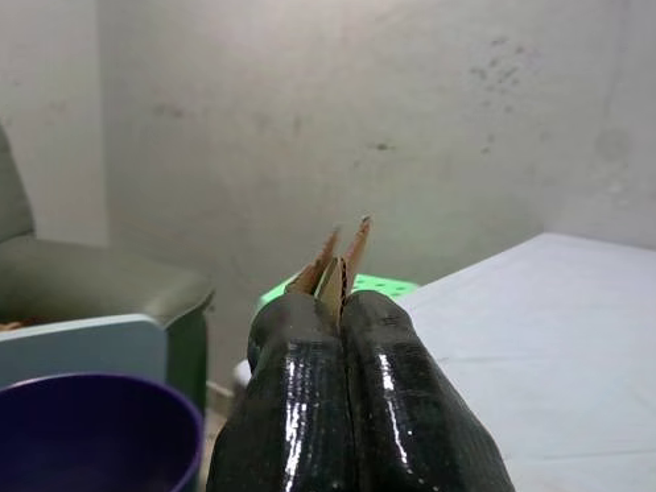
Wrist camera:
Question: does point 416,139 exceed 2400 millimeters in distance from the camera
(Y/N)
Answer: N.

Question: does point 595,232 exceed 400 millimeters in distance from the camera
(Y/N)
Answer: Y.

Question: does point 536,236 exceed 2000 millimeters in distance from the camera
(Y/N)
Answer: N.

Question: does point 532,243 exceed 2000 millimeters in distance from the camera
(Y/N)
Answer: N.

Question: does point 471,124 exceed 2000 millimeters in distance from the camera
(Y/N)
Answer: N.

